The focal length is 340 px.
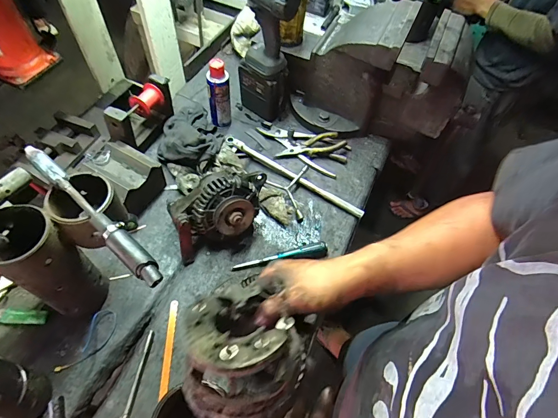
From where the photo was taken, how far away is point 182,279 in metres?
0.65

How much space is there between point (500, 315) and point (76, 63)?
1938 mm

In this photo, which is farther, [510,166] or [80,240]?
[80,240]

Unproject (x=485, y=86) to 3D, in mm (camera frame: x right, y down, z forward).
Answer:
(699, -413, 1137)

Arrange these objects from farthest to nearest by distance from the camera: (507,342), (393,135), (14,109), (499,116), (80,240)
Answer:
(14,109) > (499,116) > (393,135) > (80,240) > (507,342)

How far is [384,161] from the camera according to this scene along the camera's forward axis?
0.87 m

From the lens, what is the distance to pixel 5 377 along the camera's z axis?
43.2 centimetres

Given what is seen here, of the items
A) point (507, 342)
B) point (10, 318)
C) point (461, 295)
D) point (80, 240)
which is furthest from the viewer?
point (10, 318)

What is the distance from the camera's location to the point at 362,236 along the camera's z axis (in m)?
2.04

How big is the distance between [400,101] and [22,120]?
1976 mm

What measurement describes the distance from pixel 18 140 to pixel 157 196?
0.72 m

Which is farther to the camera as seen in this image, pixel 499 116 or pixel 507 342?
pixel 499 116

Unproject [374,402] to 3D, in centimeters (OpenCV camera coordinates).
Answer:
(10.0, 20.2, 35.2)

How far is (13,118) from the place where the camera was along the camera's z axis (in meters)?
1.83

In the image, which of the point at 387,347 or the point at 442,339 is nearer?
the point at 442,339

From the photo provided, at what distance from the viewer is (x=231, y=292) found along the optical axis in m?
0.37

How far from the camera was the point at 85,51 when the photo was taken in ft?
3.58

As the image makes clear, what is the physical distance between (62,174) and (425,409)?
1.647 ft

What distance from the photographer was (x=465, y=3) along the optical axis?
997 millimetres

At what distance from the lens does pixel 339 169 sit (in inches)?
32.59

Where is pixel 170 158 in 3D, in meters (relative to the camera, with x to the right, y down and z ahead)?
(-0.238, -0.111, 0.742)

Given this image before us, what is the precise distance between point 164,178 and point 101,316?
0.30 metres

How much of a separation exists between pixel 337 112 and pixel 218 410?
74.0 cm
